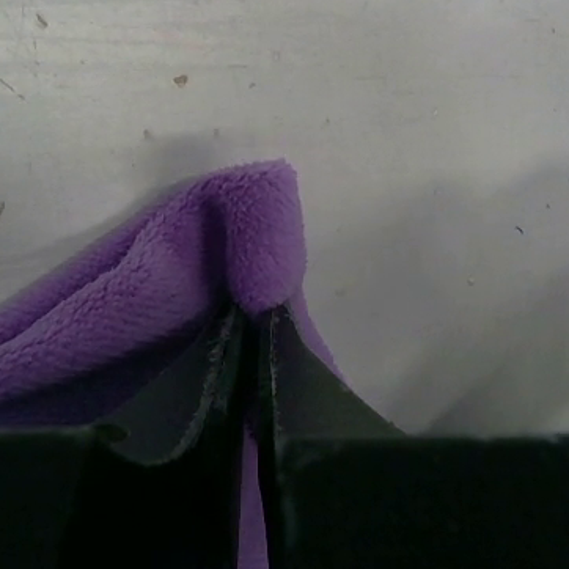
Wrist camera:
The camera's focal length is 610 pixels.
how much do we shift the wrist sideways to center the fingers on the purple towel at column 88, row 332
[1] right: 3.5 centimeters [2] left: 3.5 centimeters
[2]
